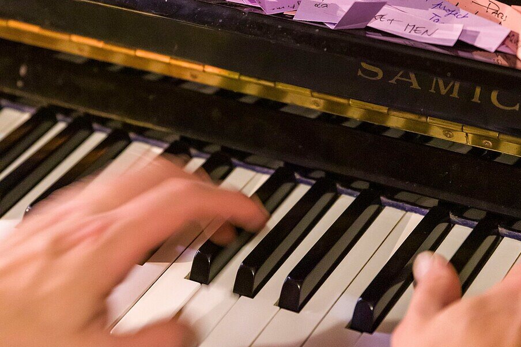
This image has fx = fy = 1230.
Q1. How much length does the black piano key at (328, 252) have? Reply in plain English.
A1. Roughly 89 mm.

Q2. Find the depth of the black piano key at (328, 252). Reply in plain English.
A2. 736 mm from the camera.

